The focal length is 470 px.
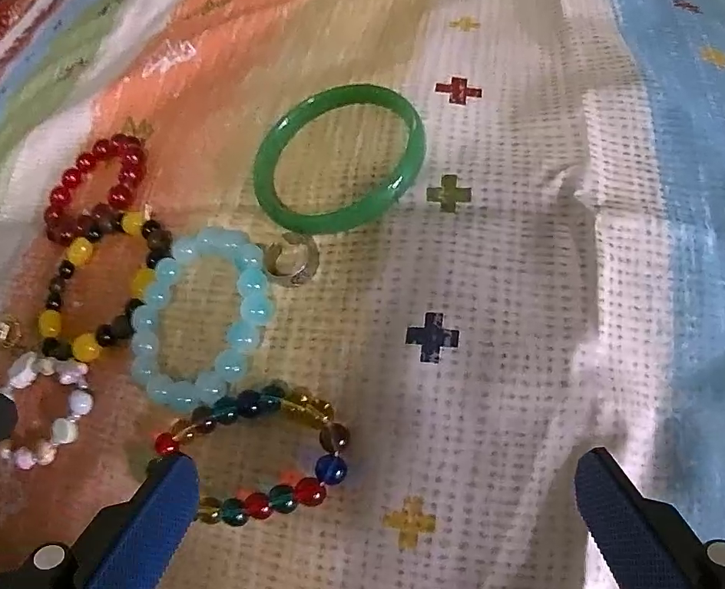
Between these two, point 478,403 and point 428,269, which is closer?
point 478,403

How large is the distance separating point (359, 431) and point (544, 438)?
0.06 metres

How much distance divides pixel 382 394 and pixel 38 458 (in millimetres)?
158

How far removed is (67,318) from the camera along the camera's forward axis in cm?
19.9

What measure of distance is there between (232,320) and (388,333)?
6.0 centimetres

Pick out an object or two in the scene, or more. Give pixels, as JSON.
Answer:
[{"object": "multicoloured bead bracelet", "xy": [259, 458]}]

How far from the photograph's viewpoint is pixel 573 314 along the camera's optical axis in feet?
0.47

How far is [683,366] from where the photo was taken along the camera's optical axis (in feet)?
0.42

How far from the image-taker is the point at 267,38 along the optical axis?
256mm

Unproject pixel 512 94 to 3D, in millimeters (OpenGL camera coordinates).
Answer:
(65, 89, -189)

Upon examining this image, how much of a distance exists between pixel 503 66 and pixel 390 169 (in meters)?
0.08

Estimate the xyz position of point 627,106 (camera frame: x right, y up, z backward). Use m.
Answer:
(0.113, 0.085, -0.172)

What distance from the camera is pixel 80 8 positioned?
0.40 m

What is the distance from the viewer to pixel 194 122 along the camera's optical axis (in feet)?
0.76

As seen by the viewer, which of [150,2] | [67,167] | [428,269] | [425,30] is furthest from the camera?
[150,2]

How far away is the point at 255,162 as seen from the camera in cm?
20.2

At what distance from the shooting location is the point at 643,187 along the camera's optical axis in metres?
0.15

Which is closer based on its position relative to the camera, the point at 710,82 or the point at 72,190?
the point at 710,82
